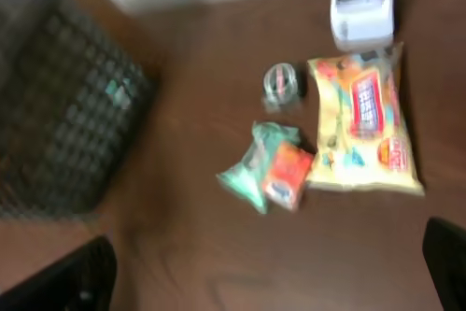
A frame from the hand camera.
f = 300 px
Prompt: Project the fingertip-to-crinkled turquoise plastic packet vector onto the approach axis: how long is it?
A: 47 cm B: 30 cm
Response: B: 30 cm

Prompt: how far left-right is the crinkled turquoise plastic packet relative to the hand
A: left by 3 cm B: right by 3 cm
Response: A: left by 3 cm

